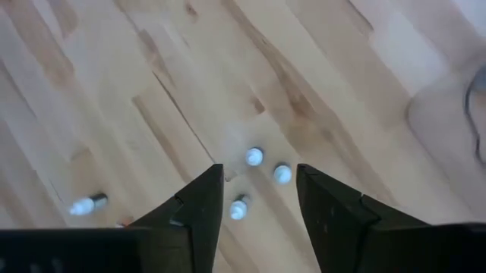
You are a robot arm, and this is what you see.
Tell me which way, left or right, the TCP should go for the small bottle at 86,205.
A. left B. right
A
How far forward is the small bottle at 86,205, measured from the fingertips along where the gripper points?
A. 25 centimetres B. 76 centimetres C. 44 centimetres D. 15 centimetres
D
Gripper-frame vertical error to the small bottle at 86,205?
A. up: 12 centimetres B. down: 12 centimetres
B
